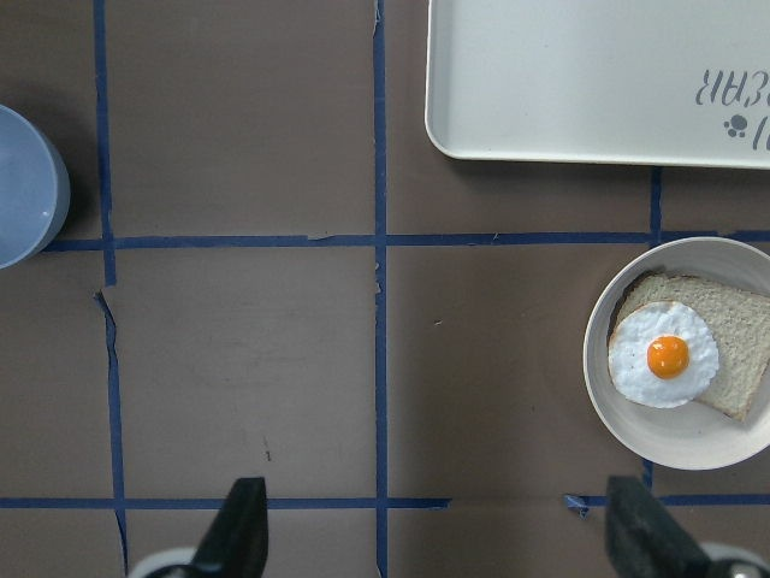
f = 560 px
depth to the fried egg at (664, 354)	466 millimetres.
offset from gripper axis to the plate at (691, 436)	256 millimetres right / 111 millimetres down.
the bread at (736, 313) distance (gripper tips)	430 millimetres.
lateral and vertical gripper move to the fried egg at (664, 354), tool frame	216 millimetres right / 30 millimetres down.
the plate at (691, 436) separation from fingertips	433 millimetres.
